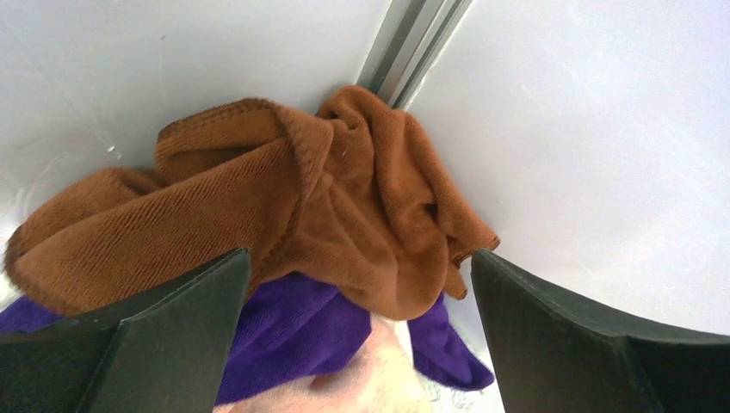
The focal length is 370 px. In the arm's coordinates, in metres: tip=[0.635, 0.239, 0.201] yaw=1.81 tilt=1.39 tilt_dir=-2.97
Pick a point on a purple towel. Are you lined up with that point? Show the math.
Purple towel: at (293, 330)
Where the gripper would land if it went straight down: (319, 299)
Offset right in the picture ≈ -0.011 m
Offset up in the picture ≈ -0.017 m
Picture right, in the arm's axes = (cos(yaw), sin(yaw)) = (cos(1.81), sin(1.81)) = (-0.237, 0.972)
Picture up, in the arm's axes = (-sin(yaw), cos(yaw)) = (-0.972, -0.237)
Move = offset right · picture right + offset up · picture up = -0.011 · (-0.237, 0.972) + (-0.017) · (-0.972, -0.237) = (0.019, -0.007) m
Goal = tip + move = (0.635, 0.239) + (0.019, -0.007) = (0.654, 0.232) m
Distance to move = √(0.019² + (-0.007)²) = 0.02025 m
Lined up (within 0.02 m)? 0.02025 ≥ 0.02, so no
